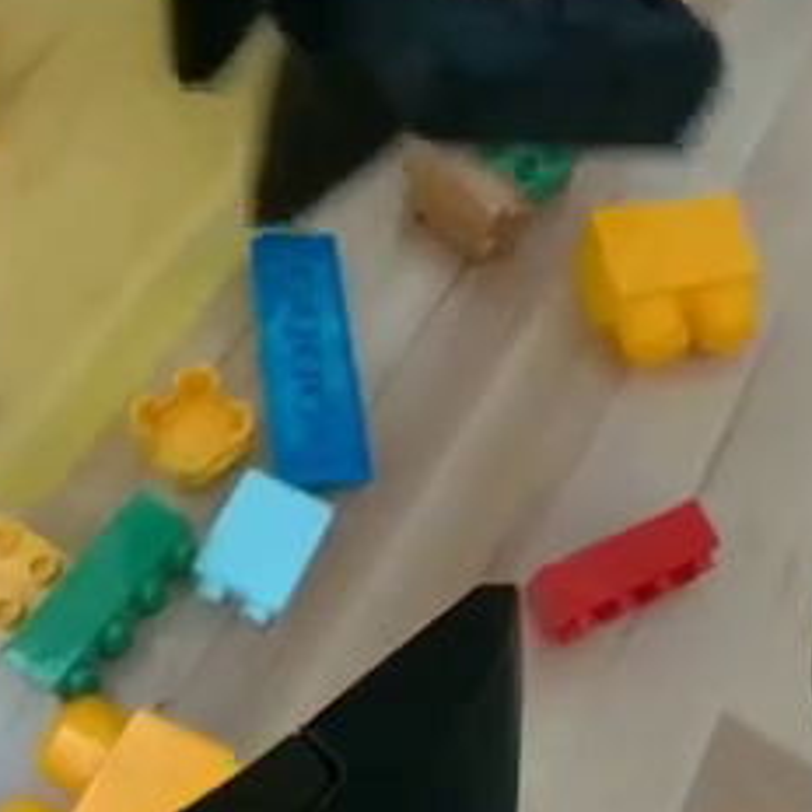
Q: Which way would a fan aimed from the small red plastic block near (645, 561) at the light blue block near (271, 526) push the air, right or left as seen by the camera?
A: left
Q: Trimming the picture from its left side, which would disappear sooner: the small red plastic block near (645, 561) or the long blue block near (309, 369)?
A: the long blue block
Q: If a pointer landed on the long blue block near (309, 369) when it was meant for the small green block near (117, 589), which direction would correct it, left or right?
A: left
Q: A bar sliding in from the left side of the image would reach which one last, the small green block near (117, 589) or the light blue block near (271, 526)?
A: the light blue block
